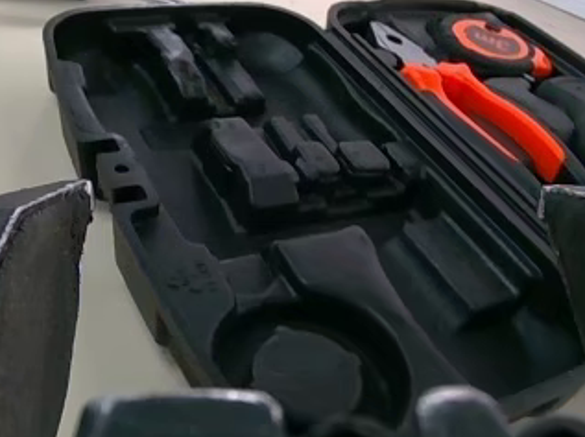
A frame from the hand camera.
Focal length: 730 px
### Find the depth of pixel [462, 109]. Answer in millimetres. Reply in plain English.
Pixel [462, 109] has a depth from the camera of 352 millimetres.

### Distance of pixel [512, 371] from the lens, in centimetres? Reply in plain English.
Pixel [512, 371] has a depth from the camera of 23.6 centimetres.

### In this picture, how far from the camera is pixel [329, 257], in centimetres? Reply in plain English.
Seen from the camera, pixel [329, 257] lies at a depth of 23.7 centimetres.

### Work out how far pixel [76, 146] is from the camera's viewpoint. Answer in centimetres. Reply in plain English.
Pixel [76, 146] has a depth from the camera of 25.6 centimetres.

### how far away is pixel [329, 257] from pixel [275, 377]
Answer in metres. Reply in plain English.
Pixel [275, 377] and pixel [329, 257] are 0.048 metres apart.

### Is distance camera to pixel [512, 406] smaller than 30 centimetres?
yes

